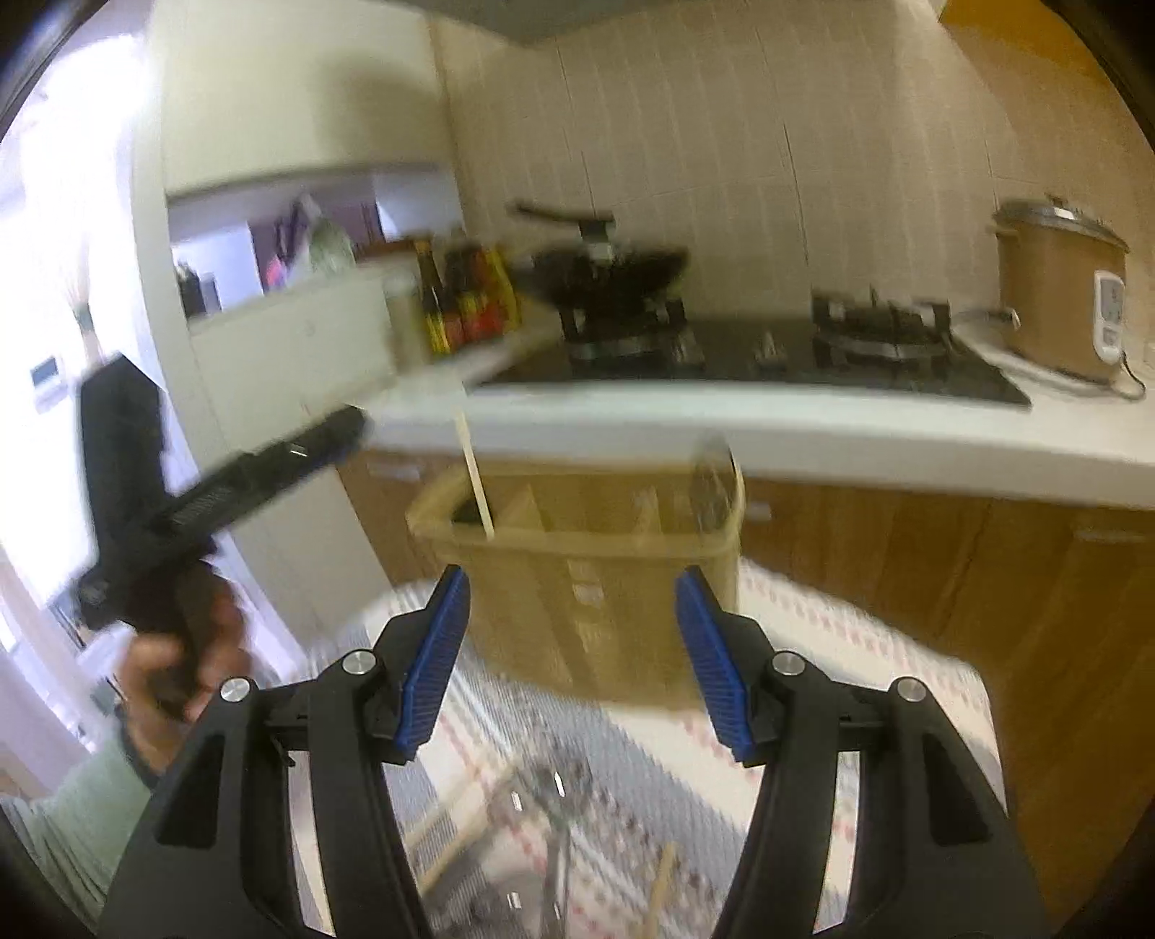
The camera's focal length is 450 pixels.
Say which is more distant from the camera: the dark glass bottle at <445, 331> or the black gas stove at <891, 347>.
The dark glass bottle
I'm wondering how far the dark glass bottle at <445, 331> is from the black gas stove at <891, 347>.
80.3 cm
